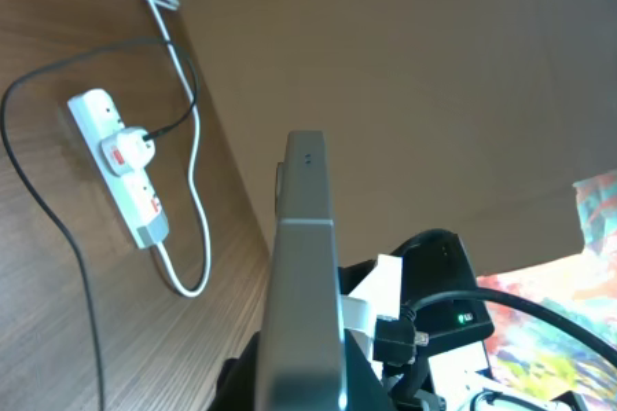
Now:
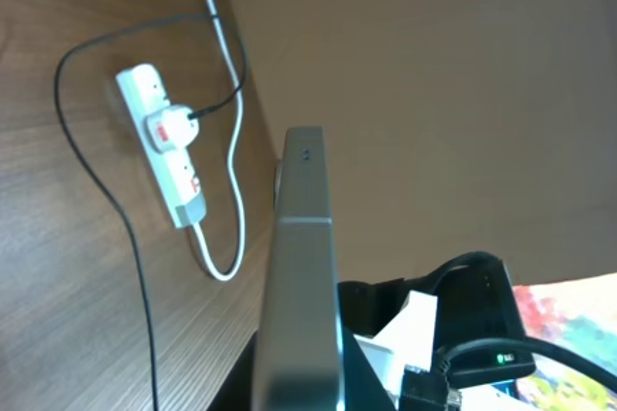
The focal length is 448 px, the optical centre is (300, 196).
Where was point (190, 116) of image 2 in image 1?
[145, 137]
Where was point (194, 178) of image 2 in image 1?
[154, 197]
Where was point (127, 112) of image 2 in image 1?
[81, 138]
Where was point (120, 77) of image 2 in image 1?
[71, 104]
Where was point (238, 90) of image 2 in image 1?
[192, 107]
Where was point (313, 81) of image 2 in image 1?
[269, 93]
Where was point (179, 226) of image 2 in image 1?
[142, 246]
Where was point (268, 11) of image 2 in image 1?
[219, 26]
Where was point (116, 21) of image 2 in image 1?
[63, 47]
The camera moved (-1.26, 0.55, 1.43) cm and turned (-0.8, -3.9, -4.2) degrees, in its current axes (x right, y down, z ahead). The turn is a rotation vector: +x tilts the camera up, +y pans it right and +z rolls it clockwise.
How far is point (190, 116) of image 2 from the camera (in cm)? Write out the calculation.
In image 1: (145, 137)
Lens distortion: small
With the camera's turn undone = (145, 137) rotated by (0.8, 3.9, 4.2) degrees = (183, 122)
Parallax in x = 183 - 190 = -7 px, too small to triangulate
Depth ≈ 53.7 cm
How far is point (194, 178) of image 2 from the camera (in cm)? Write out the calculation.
In image 1: (154, 197)
Lens distortion: small
With the camera's turn undone = (154, 197) rotated by (0.8, 3.9, 4.2) degrees = (188, 181)
Parallax in x = 188 - 194 = -6 px, too small to triangulate
Depth ≈ 58.8 cm
